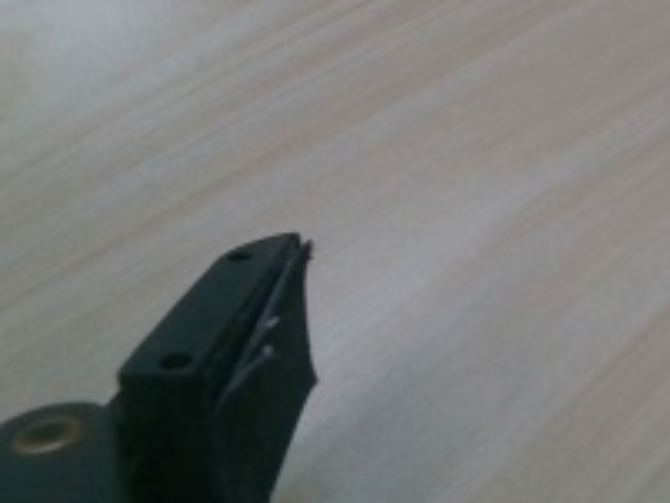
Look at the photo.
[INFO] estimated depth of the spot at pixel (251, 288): 84 mm
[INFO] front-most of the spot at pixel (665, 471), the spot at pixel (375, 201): The spot at pixel (665, 471)
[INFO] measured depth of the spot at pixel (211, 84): 182 mm
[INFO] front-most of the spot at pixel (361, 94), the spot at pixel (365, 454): The spot at pixel (365, 454)
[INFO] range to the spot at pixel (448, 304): 155 mm
